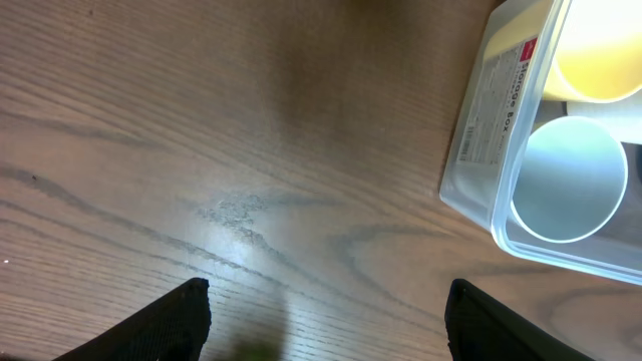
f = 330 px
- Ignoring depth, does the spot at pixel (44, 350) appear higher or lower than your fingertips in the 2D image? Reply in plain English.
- The spot at pixel (44, 350) is lower in the 2D image.
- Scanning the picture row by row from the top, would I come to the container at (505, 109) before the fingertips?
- Yes.
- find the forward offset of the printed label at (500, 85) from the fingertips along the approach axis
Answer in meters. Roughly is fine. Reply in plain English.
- Measured along the approach axis, the fingertips are short of the printed label at (500, 85) by 0.14 m.
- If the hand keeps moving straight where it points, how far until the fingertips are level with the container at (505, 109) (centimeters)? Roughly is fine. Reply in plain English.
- Projected onto the approach axis, the distance from the fingertips to the container at (505, 109) comes to 12 cm.
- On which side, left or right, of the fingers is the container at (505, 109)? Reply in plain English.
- Horizontally, the container at (505, 109) is offset from the gripper to the right.
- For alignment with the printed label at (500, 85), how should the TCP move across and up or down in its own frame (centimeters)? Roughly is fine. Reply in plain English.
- The alignment correction needed for the printed label at (500, 85) in the gripper's frame is 11 cm to the right and 4 cm up.
